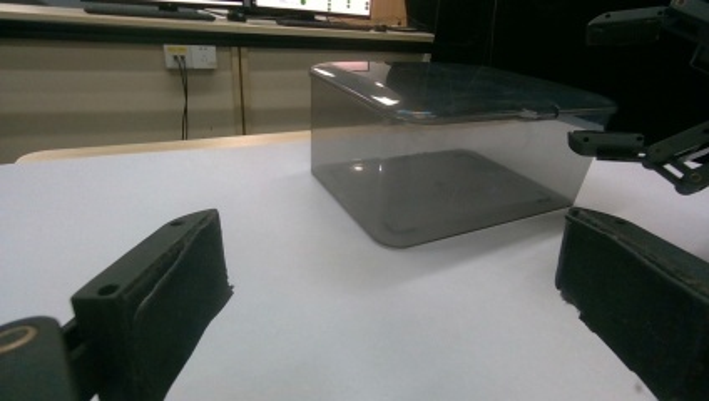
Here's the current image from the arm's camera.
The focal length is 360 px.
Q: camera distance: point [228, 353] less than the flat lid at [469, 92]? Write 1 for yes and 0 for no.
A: 1
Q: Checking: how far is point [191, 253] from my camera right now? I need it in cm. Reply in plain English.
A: The z-distance from the camera to point [191, 253] is 7.6 centimeters.
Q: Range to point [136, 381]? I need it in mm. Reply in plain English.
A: The range from the camera to point [136, 381] is 61 millimeters.
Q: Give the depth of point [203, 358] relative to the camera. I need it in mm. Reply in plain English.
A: In this image, the depth of point [203, 358] is roughly 175 millimeters.
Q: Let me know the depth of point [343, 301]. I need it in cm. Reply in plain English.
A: The distance from the camera to point [343, 301] is 21.5 centimeters.
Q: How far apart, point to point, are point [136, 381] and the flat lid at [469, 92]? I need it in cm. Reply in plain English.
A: Measured point to point, point [136, 381] and the flat lid at [469, 92] are 27.1 centimeters apart.
